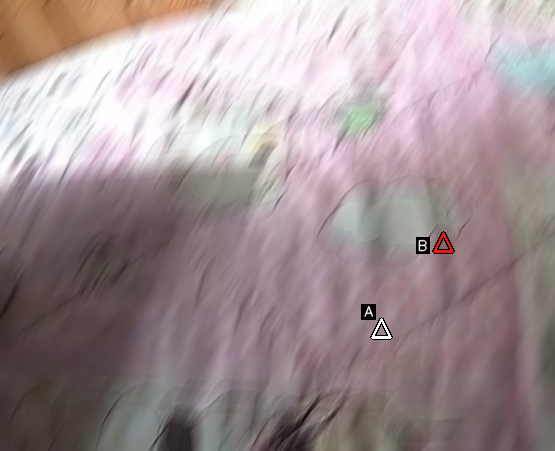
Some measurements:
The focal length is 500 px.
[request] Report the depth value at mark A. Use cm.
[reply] 20.2 cm.
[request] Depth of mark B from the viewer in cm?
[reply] 22.5 cm.
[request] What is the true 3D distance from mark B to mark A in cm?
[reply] 5.4 cm.
